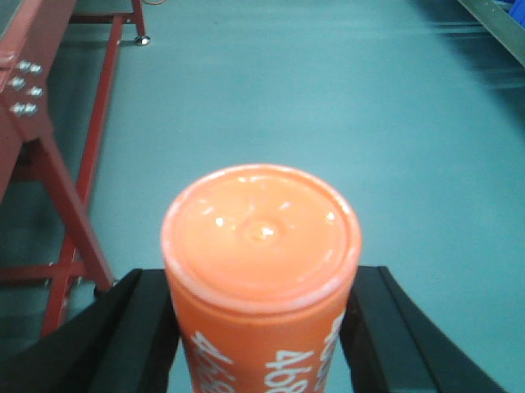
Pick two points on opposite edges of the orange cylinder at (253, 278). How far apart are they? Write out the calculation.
Actual span ≈ 4.8 cm
Endpoints: (166, 278), (354, 278)
Span in pixels = 354 - 166 = 188 px
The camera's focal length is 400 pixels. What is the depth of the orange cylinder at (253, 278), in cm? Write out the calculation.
Depth = focal length * actual span / span in pixels = 400 * 4.8 / 188 = 10.2 cm
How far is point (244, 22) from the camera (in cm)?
223.0
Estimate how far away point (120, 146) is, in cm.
156.1
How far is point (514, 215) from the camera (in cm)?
148.2
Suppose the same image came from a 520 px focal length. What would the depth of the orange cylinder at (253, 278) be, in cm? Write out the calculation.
Depth = focal length * actual span / span in pixels = 520 * 4.8 / 188 = 13.3 cm
